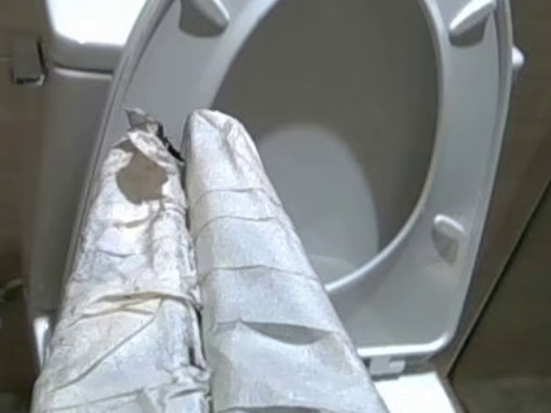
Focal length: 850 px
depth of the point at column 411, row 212 79.1 cm
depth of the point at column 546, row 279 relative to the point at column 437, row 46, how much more 62.0 cm
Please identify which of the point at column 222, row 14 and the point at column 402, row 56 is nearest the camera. the point at column 222, row 14
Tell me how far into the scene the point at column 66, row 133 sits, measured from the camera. 68.6 cm
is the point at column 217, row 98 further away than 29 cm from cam yes
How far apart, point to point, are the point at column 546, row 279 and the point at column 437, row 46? 71.0 cm
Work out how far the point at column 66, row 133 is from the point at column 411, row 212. 31.3 cm
